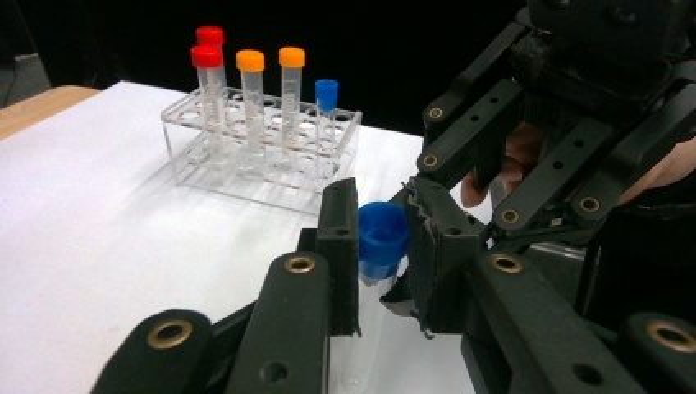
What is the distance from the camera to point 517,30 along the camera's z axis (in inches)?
5.61

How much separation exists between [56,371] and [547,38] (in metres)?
0.29

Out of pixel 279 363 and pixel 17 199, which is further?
pixel 17 199

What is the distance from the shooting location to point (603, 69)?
0.390ft

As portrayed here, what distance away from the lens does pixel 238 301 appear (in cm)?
24.4

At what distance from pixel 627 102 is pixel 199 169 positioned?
33.6 centimetres

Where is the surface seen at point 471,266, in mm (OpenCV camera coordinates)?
(25, 14, 72)

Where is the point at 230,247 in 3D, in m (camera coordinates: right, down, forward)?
(-0.093, 0.039, 0.281)

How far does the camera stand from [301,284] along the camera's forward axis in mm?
64

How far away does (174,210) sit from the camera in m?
0.31

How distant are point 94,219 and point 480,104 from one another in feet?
1.00

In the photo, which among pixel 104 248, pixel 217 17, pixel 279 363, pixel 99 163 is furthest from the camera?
pixel 217 17

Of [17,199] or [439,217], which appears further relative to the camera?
[17,199]

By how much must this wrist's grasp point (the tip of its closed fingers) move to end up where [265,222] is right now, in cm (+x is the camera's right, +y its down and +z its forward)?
(-8.1, 1.4, 19.4)

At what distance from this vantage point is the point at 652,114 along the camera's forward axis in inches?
4.33

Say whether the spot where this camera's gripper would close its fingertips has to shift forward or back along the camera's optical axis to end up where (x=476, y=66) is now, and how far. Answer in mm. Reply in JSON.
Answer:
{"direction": "forward", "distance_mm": 29}

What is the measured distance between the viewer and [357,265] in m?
0.08

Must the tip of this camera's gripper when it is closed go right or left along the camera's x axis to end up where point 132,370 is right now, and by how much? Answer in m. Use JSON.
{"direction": "left", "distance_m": 0.039}

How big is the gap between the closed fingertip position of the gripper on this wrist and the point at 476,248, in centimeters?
4.3

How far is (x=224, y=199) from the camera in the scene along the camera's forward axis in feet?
1.06

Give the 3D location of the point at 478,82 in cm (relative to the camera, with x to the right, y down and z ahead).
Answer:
(5.2, -4.6, 14.1)

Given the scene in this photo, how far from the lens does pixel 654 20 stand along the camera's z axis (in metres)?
0.10

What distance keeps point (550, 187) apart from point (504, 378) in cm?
6.7

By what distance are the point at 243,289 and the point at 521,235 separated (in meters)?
0.20

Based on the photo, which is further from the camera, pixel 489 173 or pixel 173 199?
pixel 173 199

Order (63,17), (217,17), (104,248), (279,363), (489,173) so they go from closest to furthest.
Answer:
(279,363) → (489,173) → (104,248) → (217,17) → (63,17)

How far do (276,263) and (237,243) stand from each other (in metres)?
0.23
